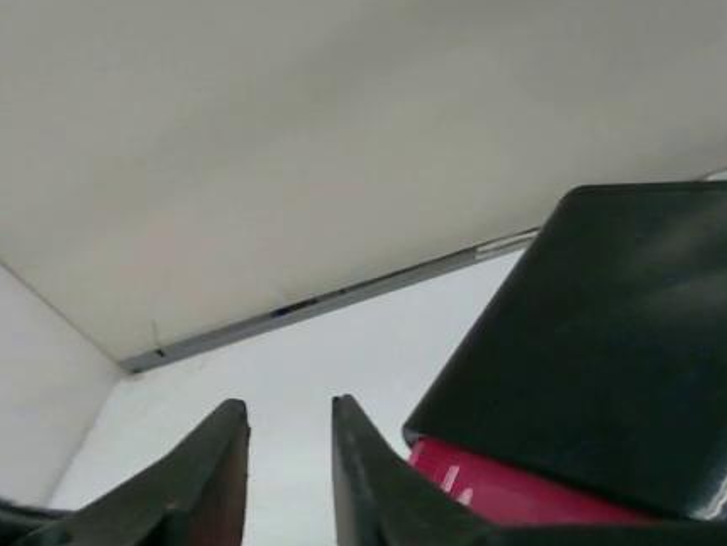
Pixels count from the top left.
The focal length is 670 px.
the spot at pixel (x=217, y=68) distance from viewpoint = 696 mm.
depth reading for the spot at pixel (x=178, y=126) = 746 mm.
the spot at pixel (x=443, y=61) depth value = 656 mm.
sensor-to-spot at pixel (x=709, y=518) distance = 235 mm.
